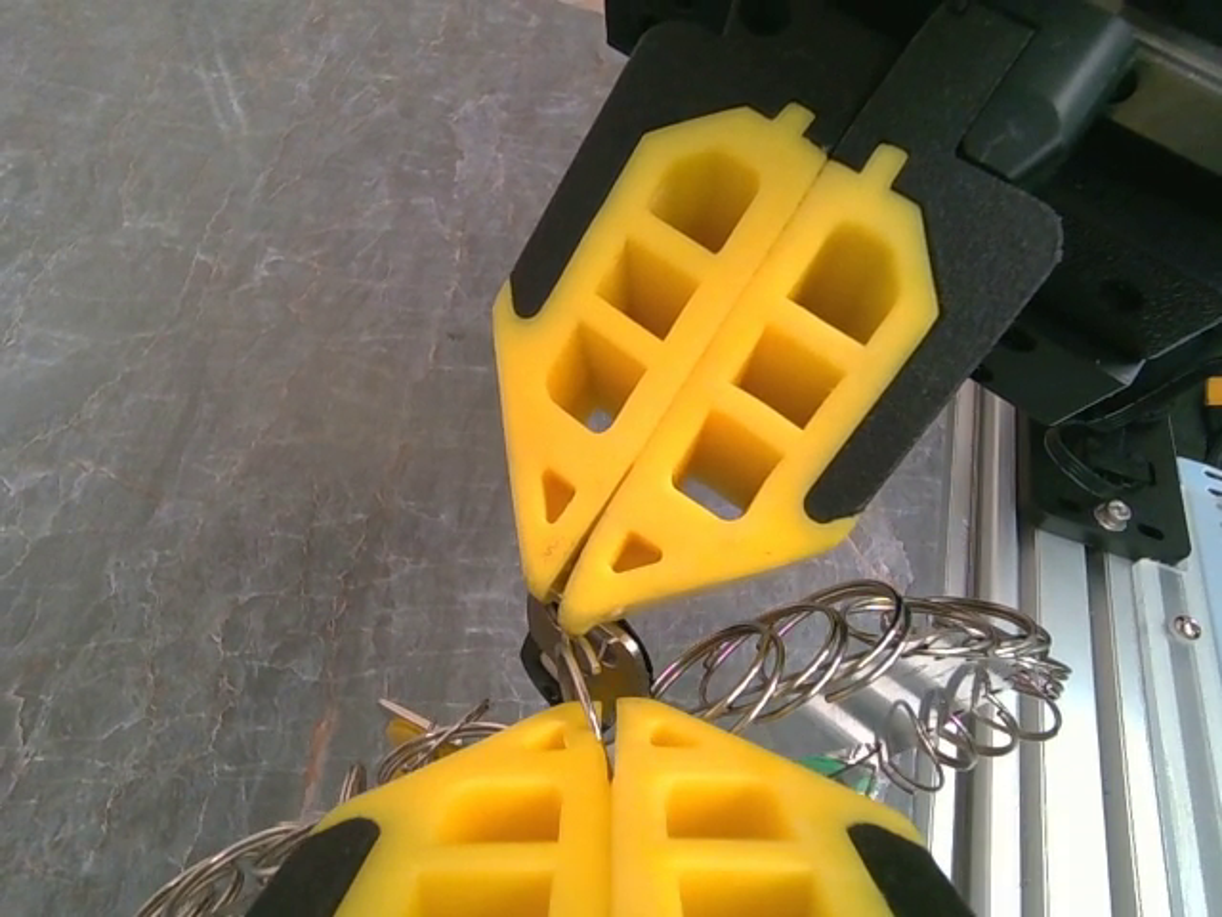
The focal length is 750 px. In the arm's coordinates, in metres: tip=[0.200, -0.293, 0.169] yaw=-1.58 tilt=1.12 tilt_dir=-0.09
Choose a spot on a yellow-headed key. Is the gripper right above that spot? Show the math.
Yellow-headed key: pixel (407, 721)
Spot straight below the gripper: (537, 911)
Error right in the image ≈ -0.045 m
Error up in the image ≈ 0.053 m
Image right, in the arm's axes = (cos(yaw), sin(yaw)) = (cos(-1.58), sin(-1.58)) = (-0.009, -1.000)
Image up, in the arm's axes = (-sin(yaw), cos(yaw)) = (1.000, -0.009)
Move = error right × image right + error up × image up = -0.045 × (-0.009, -1.000) + 0.053 × (1.000, -0.009) = (0.053, 0.045) m
Goal = tip + move = (0.200, -0.293) + (0.053, 0.045) = (0.253, -0.248) m
Distance to move = √(0.053² + 0.045²) = 0.070 m
Lined up (within 0.02 m)? 0.070 ≥ 0.02, so no
